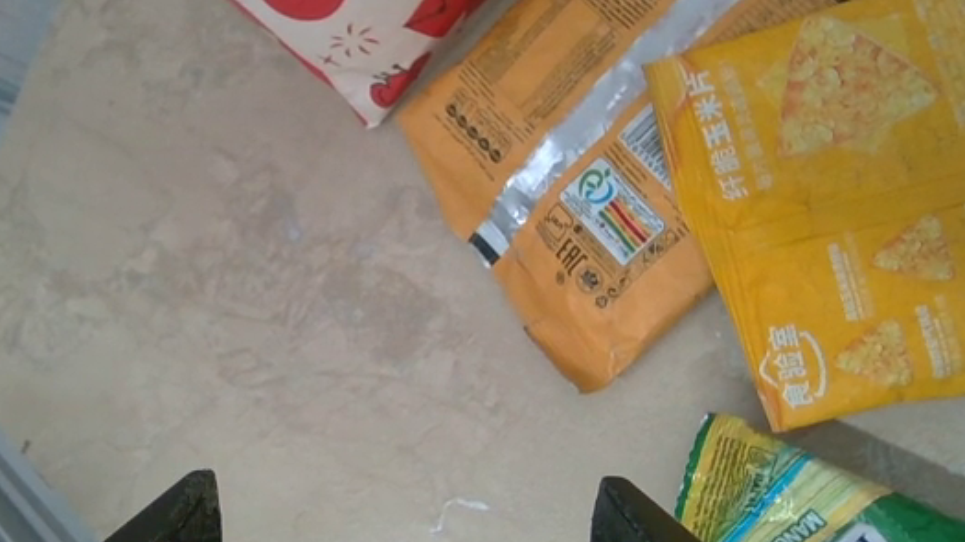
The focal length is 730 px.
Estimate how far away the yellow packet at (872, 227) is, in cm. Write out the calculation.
Physical span ≈ 12.3 cm
Edge pixels: (819, 16), (915, 399)
Apparent span = √((915 - 819)² + (399 - 16)²) = 395 px
Depth = focal length · physical span / apparent span = 730 · 12.3 / 395 = 22.7 cm
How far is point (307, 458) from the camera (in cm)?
35.4
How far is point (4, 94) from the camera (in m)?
0.63
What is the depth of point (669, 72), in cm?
25.9
